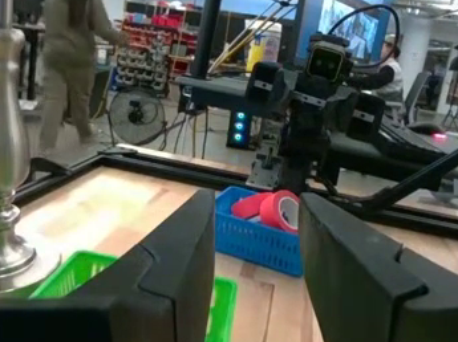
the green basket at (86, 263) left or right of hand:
left
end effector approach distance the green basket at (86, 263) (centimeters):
22
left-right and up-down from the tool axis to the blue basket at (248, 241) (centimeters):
2 right / 24 down
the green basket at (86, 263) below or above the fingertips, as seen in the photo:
below
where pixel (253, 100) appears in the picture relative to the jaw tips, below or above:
above
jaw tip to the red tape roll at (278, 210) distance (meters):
0.42
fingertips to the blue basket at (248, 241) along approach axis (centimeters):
34
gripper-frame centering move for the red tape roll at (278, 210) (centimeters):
6 right / 20 down
